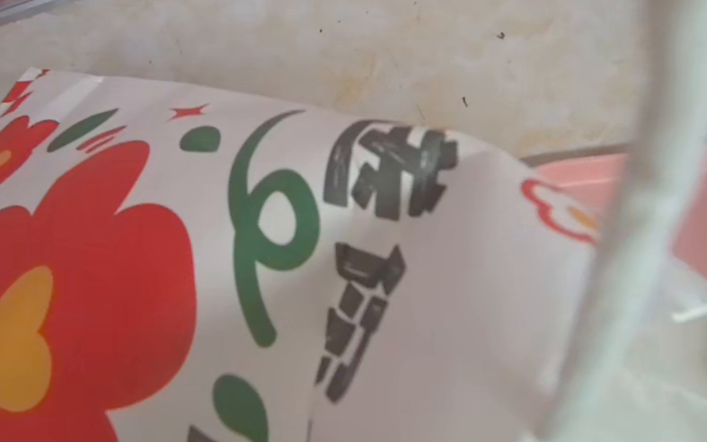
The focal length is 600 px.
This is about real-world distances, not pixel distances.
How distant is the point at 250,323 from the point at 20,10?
0.394 m

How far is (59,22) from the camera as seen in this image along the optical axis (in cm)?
39.6

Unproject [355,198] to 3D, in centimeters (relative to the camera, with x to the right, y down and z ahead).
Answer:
(0.0, -0.5, 13.1)

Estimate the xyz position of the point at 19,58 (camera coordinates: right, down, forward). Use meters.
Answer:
(-0.228, -0.103, 0.387)

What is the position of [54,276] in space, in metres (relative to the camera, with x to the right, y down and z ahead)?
(-0.077, 0.013, 0.149)

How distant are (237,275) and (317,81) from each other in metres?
0.243

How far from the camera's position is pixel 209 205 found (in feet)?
0.468

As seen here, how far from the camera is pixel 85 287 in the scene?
144 mm

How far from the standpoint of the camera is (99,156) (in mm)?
167

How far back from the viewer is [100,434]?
130 mm

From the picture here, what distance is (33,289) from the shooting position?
5.88 inches

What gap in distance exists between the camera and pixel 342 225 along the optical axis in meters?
0.130

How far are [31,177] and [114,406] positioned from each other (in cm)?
8.0

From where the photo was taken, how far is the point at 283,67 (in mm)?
365

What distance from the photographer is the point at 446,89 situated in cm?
35.0

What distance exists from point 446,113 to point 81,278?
0.241m
